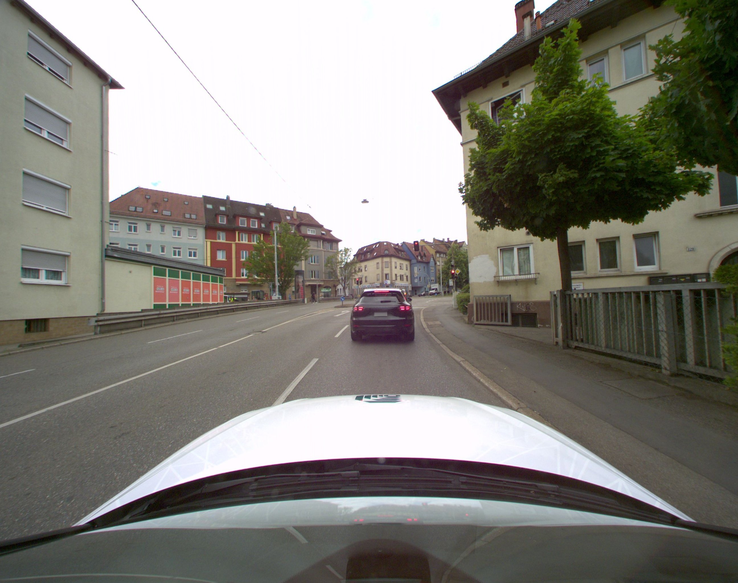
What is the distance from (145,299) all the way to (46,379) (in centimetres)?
1248

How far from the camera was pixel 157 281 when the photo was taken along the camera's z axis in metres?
16.6

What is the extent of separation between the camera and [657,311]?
377 cm

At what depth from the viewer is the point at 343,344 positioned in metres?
8.05

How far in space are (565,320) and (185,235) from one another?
5542 centimetres

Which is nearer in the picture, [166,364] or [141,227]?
[166,364]

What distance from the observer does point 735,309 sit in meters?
3.00

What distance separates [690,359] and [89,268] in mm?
19524

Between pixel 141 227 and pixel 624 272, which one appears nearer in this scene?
pixel 624 272

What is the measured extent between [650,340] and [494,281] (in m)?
6.90

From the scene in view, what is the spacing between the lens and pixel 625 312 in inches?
176

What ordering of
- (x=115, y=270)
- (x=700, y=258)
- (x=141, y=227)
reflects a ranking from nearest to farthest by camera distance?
(x=700, y=258) < (x=115, y=270) < (x=141, y=227)

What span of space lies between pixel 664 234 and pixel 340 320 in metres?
12.3

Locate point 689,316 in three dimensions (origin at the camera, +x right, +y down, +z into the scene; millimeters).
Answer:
(4106, 338, 3596)

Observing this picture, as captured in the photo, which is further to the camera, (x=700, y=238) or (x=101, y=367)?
(x=700, y=238)

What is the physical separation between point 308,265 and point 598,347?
57.0 m

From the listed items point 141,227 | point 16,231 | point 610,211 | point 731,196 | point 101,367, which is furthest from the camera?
point 141,227

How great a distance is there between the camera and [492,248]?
10.8 m

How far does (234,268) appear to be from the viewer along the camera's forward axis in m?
51.0

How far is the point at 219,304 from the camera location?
19967mm

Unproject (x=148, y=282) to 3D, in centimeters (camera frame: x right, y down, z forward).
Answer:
(-1310, -42, 1602)

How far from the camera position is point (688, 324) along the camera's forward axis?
3.54 metres

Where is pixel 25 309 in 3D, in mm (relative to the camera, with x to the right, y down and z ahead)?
(-13010, 736, 10294)
